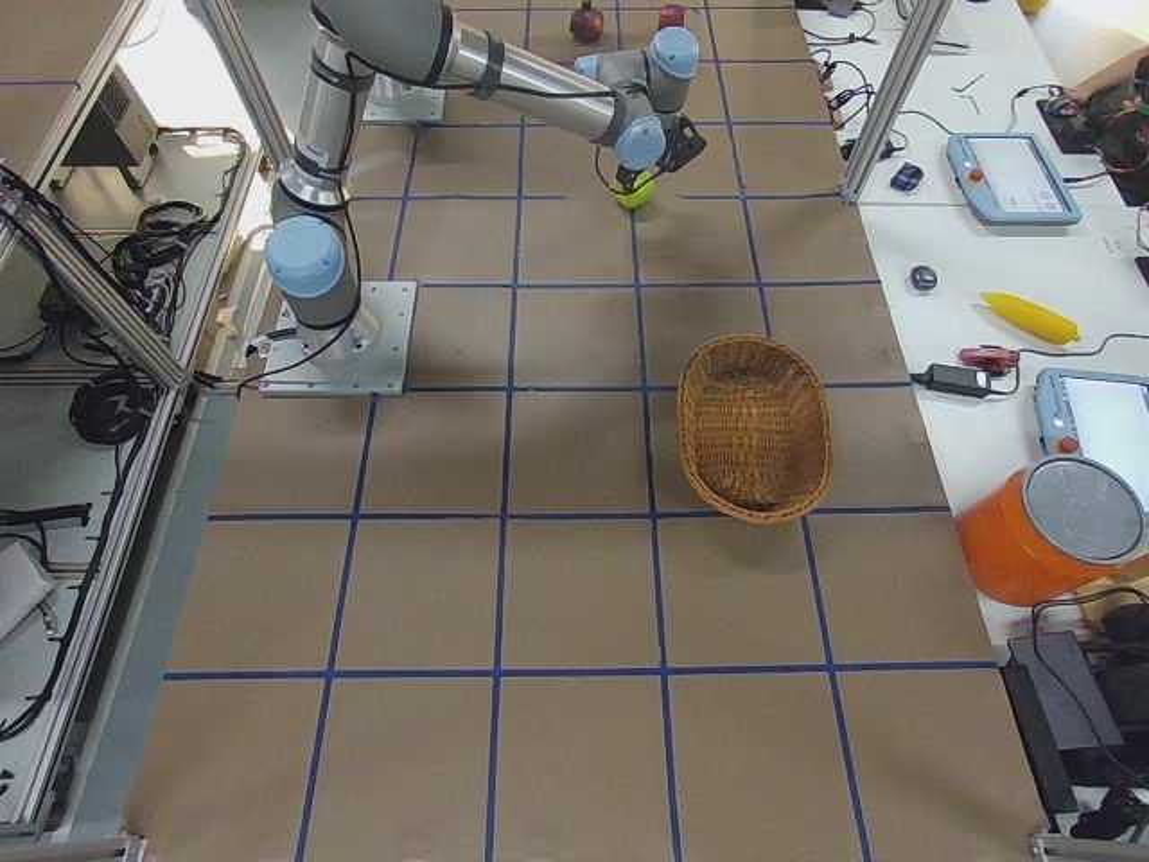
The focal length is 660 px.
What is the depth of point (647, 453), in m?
1.115
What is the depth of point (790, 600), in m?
0.991
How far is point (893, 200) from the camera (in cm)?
151.1
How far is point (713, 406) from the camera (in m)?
1.139
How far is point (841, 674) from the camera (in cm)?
93.9
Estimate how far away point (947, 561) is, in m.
1.019
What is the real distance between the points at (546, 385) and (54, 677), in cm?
140.4
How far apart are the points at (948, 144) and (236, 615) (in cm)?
179.1
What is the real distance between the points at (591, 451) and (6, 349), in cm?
200.9
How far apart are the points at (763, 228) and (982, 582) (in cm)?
76.8
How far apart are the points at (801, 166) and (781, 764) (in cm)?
119.5
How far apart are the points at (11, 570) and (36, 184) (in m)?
0.918
